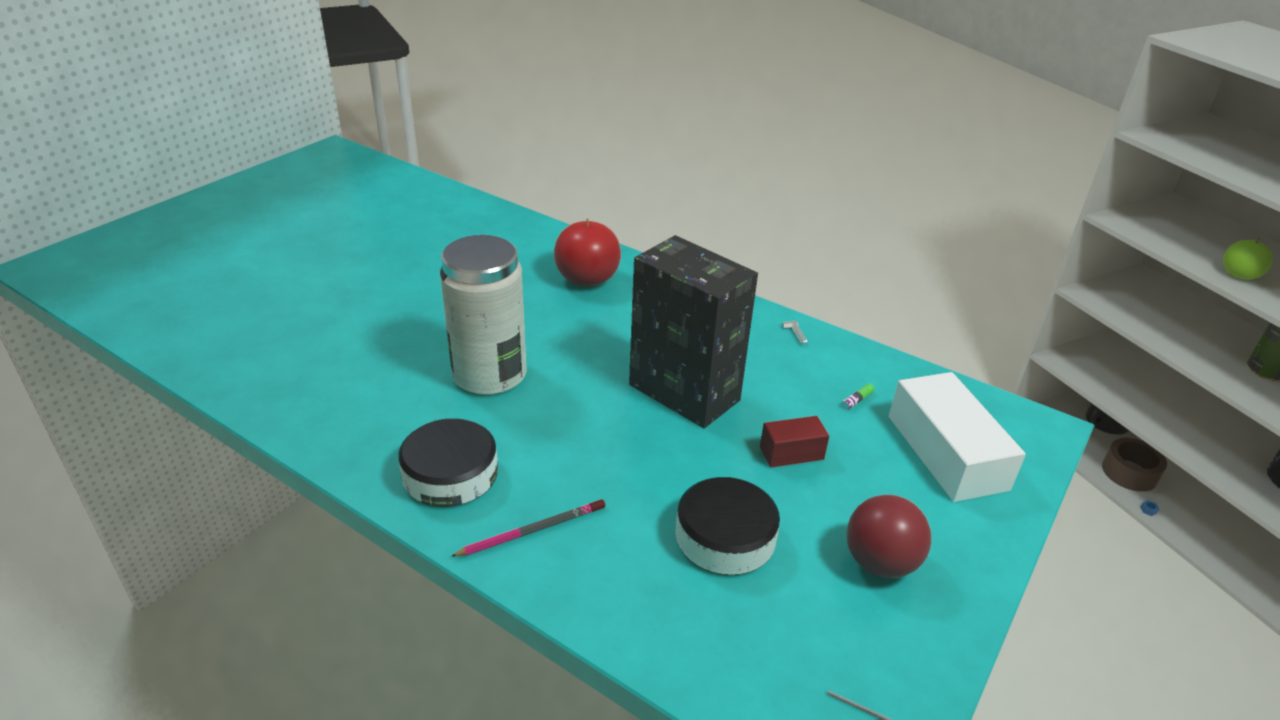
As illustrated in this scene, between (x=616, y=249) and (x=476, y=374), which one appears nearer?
(x=476, y=374)

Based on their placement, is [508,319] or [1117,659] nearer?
[508,319]

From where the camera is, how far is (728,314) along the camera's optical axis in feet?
2.602

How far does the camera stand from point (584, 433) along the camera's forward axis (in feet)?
2.780

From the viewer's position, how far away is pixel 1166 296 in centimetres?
167.7

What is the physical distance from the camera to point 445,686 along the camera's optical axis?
4.347 feet

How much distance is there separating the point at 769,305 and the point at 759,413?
20.0 cm

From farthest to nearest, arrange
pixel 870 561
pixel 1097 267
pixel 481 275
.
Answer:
pixel 1097 267 → pixel 481 275 → pixel 870 561

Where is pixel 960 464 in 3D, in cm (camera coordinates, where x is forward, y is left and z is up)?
(77.3, -28.2, -9.2)

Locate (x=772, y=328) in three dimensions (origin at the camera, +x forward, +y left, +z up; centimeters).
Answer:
(100.1, -15.1, 3.6)

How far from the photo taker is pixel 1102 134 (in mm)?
3165

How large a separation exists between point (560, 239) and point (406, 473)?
1.233 feet

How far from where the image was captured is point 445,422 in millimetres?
800

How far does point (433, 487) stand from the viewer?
2.446ft

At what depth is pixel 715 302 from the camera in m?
0.771

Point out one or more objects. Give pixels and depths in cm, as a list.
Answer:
- can [448,462]: 75.9 cm
- box [690,328]: 80.7 cm

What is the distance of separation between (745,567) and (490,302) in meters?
0.332

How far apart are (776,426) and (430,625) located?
32.91 inches
